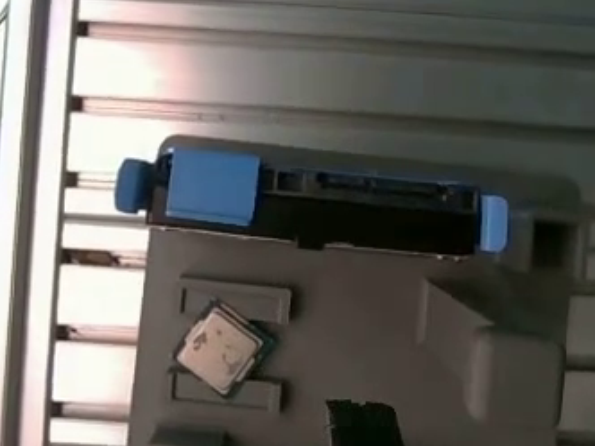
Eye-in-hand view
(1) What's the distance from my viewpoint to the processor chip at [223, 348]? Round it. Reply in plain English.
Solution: Its depth is about 36 cm.
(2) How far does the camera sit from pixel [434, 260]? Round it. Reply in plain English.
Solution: The camera is 37 cm from pixel [434, 260].
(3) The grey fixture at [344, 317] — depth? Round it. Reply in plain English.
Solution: Looks like 37 cm.
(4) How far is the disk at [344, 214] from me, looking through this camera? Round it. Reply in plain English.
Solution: It's roughly 22 cm from the lens.
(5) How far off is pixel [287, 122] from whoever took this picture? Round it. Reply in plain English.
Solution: Pixel [287, 122] sits about 37 cm away.
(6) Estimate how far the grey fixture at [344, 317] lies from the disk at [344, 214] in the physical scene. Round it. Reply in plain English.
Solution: Just about 16 cm.
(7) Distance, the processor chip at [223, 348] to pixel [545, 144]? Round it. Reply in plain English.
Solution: 20 cm or so.
